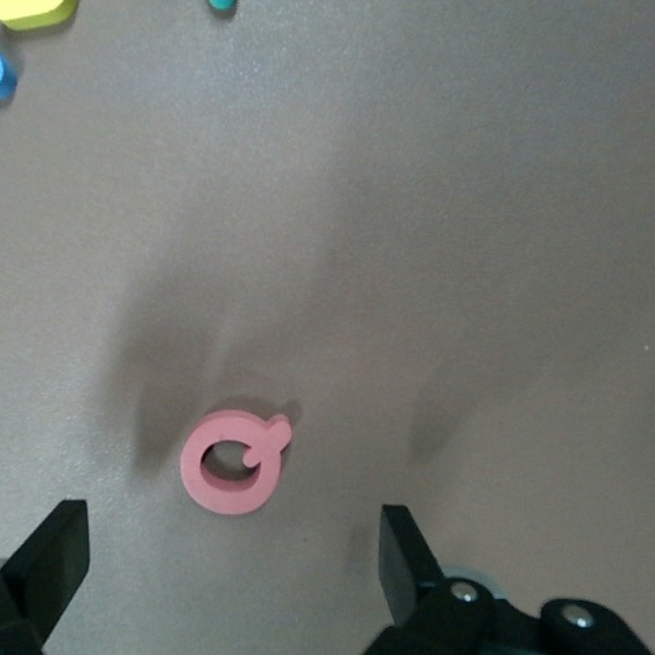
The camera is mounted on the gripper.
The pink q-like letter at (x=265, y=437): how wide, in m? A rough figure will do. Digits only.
0.03

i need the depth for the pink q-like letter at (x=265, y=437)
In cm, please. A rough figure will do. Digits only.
17

